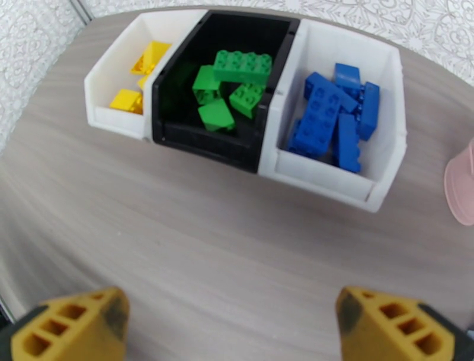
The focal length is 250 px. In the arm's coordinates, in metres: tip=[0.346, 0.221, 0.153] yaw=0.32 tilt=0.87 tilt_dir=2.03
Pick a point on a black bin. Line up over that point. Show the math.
Black bin: pixel (207, 145)
Going straight down, the gripper lands at: (262, 288)
Gap right in the image ≈ -0.045 m
Gap up in the image ≈ 0.133 m
Image right, in the arm's axes = (cos(yaw), sin(yaw)) = (cos(0.32), sin(0.32)) = (0.949, 0.315)
Image up, in the arm's axes = (-sin(yaw), cos(yaw)) = (-0.315, 0.949)
Move = gap right · image right + gap up · image up = -0.045 · (0.949, 0.315) + 0.133 · (-0.315, 0.949) = (-0.085, 0.112) m
Goal = tip + move = (0.346, 0.221) + (-0.085, 0.112) = (0.261, 0.333) m
Length of the move = √((-0.085)² + 0.112²) = 0.141 m
Lined up before moving (within 0.02 m)? 0.141 ≥ 0.02, so no
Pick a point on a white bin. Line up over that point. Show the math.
White bin: pixel (112, 119)
Going straight down, the gripper lands at: (262, 288)
Gap right in the image ≈ -0.167 m
Gap up in the image ≈ 0.185 m
Image right, in the arm's axes = (cos(yaw), sin(yaw)) = (cos(0.32), sin(0.32)) = (0.949, 0.315)
Image up, in the arm's axes = (-sin(yaw), cos(yaw)) = (-0.315, 0.949)
Move = gap right · image right + gap up · image up = -0.167 · (0.949, 0.315) + 0.185 · (-0.315, 0.949) = (-0.217, 0.123) m
Goal = tip + move = (0.346, 0.221) + (-0.217, 0.123) = (0.129, 0.344) m
Length of the move = √((-0.217)² + 0.123²) = 0.249 m
Lined up before moving (within 0.02 m)? 0.249 ≥ 0.02, so no
